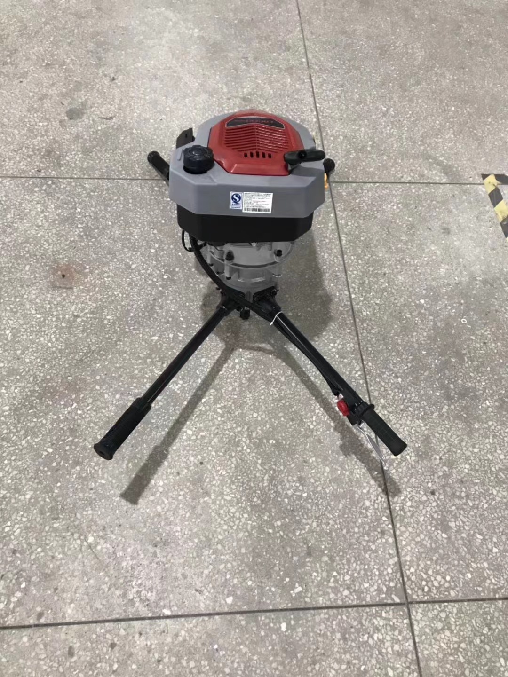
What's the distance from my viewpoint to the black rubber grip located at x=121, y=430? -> ~1.186 m.
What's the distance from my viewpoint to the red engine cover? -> ~1.166 m.
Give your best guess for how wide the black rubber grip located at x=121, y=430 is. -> ~0.031 m.
